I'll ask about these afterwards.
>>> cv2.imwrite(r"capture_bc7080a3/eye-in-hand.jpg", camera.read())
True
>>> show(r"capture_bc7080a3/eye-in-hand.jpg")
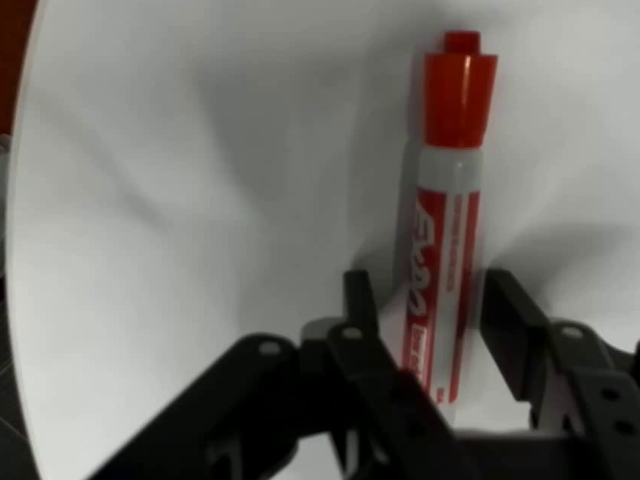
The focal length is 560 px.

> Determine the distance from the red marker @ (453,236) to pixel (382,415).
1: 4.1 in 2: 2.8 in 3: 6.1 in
2
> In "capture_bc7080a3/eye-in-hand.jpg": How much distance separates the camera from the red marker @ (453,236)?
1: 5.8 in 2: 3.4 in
1
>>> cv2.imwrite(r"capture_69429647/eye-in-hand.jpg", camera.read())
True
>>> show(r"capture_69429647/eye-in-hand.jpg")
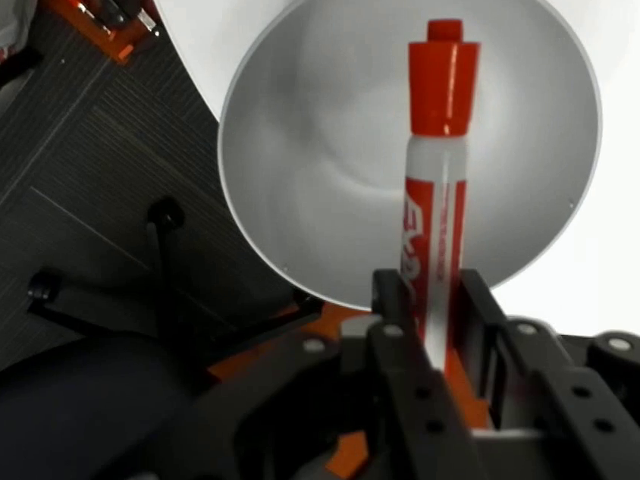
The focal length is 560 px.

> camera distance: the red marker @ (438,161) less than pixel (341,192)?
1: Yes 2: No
1
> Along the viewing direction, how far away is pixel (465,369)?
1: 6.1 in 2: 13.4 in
1
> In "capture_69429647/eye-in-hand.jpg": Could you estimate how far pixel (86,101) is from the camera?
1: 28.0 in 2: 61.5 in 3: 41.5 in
3
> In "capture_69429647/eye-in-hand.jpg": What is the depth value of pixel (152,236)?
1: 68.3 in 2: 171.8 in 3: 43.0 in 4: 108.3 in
3
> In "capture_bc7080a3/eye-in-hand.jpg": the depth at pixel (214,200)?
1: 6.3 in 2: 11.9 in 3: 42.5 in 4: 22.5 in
1
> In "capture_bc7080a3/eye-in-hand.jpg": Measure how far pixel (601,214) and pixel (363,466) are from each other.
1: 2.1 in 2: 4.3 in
2
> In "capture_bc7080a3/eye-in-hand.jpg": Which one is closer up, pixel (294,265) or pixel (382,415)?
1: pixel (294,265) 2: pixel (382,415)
2
